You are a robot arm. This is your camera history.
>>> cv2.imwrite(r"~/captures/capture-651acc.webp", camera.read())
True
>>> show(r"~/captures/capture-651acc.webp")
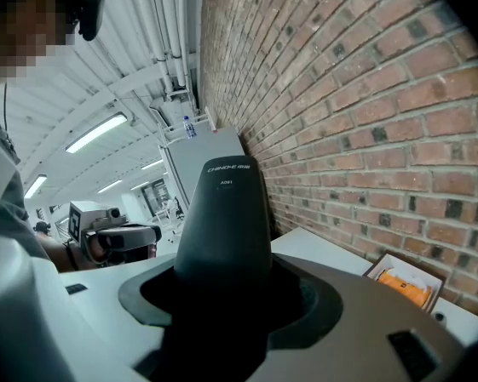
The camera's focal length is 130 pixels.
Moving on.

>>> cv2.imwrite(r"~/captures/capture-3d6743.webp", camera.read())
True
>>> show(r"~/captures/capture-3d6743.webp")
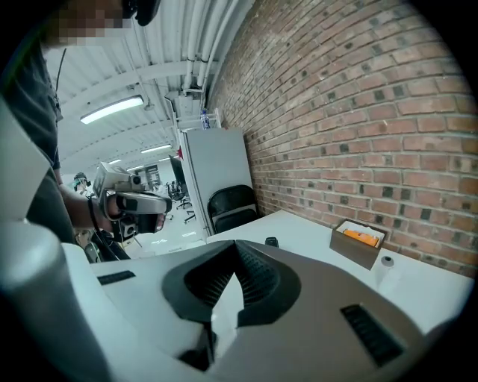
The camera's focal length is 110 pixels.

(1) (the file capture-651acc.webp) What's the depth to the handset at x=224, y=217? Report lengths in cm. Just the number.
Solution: 8.8
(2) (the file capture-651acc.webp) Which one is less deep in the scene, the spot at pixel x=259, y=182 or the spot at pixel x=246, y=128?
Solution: spot at pixel x=259, y=182
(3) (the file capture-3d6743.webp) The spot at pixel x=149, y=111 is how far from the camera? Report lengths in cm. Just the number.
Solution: 208.0
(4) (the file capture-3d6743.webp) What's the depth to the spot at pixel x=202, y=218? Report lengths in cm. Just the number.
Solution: 93.2
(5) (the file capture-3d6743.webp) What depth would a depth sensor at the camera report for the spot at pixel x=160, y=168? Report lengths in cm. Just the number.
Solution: 353.5
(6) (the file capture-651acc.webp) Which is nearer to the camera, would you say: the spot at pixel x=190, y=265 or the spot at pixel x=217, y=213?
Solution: spot at pixel x=190, y=265
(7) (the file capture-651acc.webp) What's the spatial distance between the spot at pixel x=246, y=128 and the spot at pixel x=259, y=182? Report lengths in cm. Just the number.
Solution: 89.3
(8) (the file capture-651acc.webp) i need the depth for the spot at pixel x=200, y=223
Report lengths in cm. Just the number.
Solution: 8.4
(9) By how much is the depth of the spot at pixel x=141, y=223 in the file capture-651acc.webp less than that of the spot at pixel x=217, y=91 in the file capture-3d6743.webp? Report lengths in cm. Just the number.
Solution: 129.6
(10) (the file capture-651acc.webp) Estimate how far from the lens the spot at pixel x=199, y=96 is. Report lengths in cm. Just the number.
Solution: 184.0
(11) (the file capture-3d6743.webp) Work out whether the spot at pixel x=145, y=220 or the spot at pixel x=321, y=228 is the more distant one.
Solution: spot at pixel x=321, y=228
